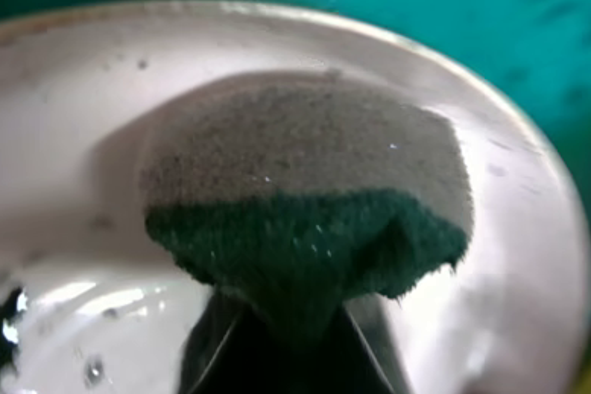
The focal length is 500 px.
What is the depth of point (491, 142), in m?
0.103
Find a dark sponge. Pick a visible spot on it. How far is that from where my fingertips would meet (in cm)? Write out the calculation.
Where the fingertips would meet: at (287, 309), depth ≈ 9.5 cm
Dark sponge: at (295, 253), depth ≈ 7.3 cm
Ahead = object depth - fingertip depth = 7.3 - 9.5 = -2.2 cm
Right of the fingertips ≈ 0.1 cm
Down from the fingertips ≈ -1.6 cm
Straight-line distance = √(ahead² + right² + down²) = √((-2.2)² + 0.1² + (-1.6)²) = 2.7 cm
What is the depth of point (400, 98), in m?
0.094
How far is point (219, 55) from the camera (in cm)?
8.2
